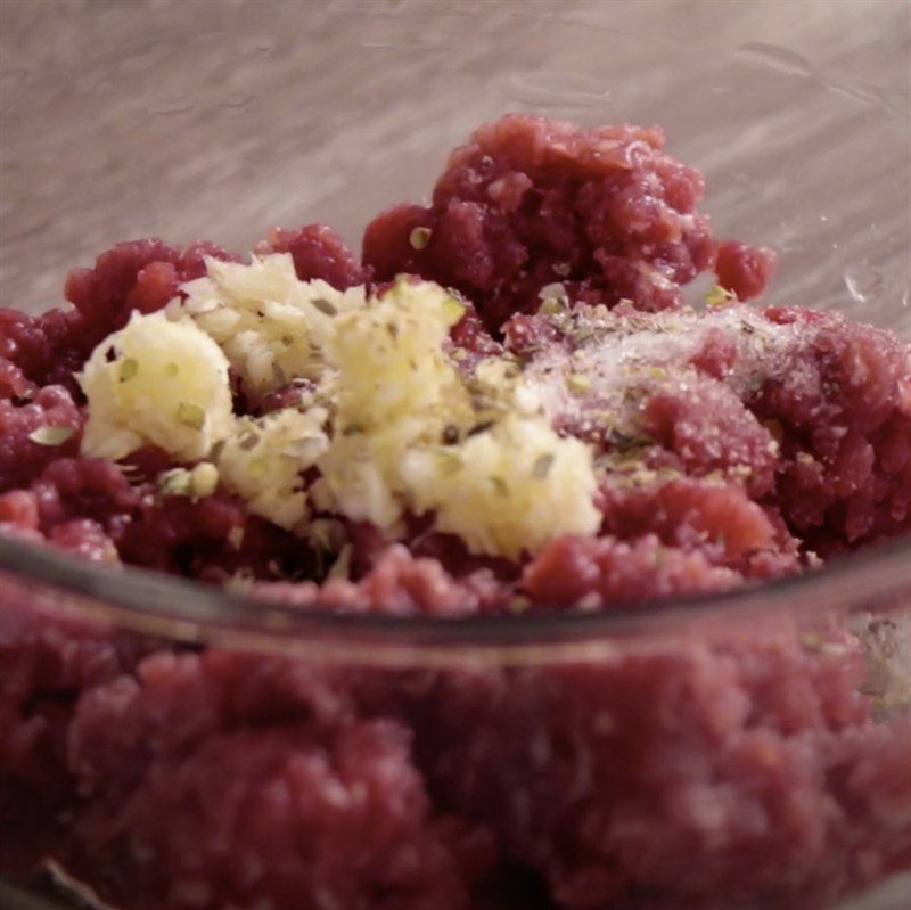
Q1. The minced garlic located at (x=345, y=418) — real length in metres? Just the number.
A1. 0.052

